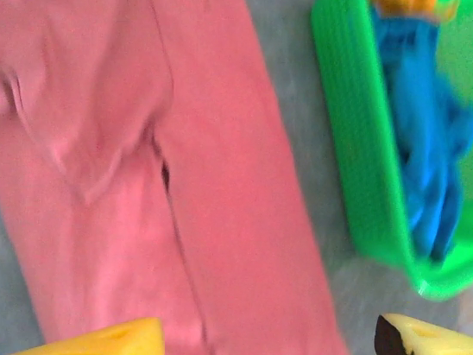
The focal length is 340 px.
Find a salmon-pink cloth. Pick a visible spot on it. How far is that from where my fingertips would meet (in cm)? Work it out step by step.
Where the fingertips would meet: at (268, 333), depth ≈ 9.4 cm
Salmon-pink cloth: at (114, 90), depth ≈ 26.5 cm
Ahead = object depth − fingertip depth = 26.5 − 9.4 = 17.1 cm
Right of the fingertips ≈ -11.9 cm
Down from the fingertips ≈ -12.7 cm
Straight-line distance = √(ahead² + right² + down²) = √(17.1² + (-11.9)² + (-12.7)²) = 24.4 cm
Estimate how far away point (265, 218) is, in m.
0.333
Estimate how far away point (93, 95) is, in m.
0.256
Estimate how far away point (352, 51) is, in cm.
31.9
